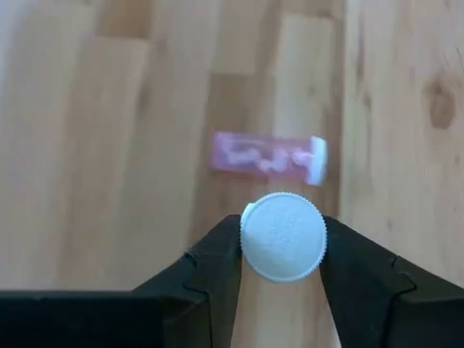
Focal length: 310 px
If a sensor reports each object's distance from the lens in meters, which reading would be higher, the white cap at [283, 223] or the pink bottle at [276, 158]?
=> the pink bottle
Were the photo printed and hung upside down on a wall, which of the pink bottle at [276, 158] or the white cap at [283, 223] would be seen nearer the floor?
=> the pink bottle
